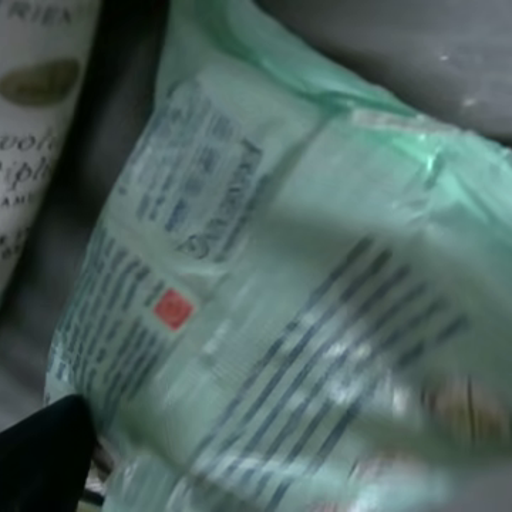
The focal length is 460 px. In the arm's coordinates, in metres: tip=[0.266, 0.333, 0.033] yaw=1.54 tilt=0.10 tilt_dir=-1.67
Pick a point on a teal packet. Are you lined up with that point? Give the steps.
Teal packet: at (360, 307)
Where the gripper would land: (298, 420)
Offset right in the picture: about 0.011 m
Offset up in the picture: about 0.032 m
Picture right, in the arm's axes = (cos(yaw), sin(yaw)) = (cos(1.54), sin(1.54)) = (0.031, 1.000)
Picture up, in the arm's axes = (-sin(yaw), cos(yaw)) = (-1.000, 0.031)
Move = offset right * picture right + offset up * picture up = 0.011 * (0.031, 1.000) + 0.032 * (-1.000, 0.031) = (-0.032, 0.012) m
Goal = tip + move = (0.266, 0.333) + (-0.032, 0.012) = (0.234, 0.345) m
Length of the move = sqrt((-0.032)^2 + 0.012^2) = 0.034 m
Lined up (within 0.02 m)? 0.034 >= 0.02, so no
